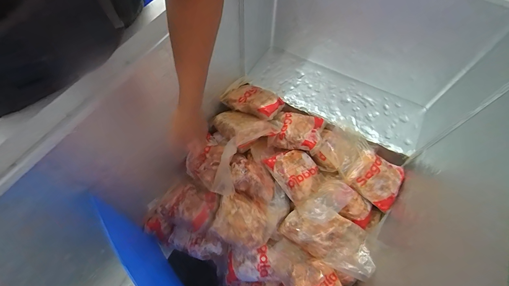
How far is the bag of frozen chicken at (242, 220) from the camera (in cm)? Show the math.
Endpoints: (212, 222), (265, 242)
Real size ≈ 18.1 cm
Size in the image = √((265 − 212)² + (242 − 222)²) = 57 px
Focal length ≈ 250 px
Distance from the camera = focal length × real size ÷ size in the image = 250 × 18.1 ÷ 57 = 79.4 cm
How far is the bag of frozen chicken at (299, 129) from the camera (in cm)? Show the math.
Endpoints: (275, 117), (324, 126)
Real size ≈ 18.6 cm
Size in the image = √((324 − 275)² + (126 − 117)²) = 50 px
Distance from the camera = focal length × real size ÷ size in the image = 250 × 18.6 ÷ 50 = 93.0 cm
